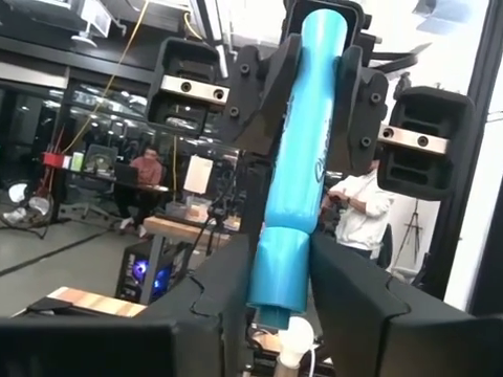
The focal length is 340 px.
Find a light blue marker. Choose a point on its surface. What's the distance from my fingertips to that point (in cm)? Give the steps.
Where the fingertips would meet: pixel (282, 250), depth ≈ 11.0 cm
Light blue marker: pixel (280, 279), depth ≈ 9.3 cm
Ahead = object depth - fingertip depth = 9.3 - 11.0 = -1.7 cm
Right of the fingertips ≈ -0.2 cm
Down from the fingertips ≈ 0.5 cm
Distance = √(ahead² + right² + down²) = √((-1.7)² + (-0.2)² + 0.5²) = 1.8 cm
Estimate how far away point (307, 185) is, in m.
0.11
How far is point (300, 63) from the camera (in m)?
0.13
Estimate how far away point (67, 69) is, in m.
4.47
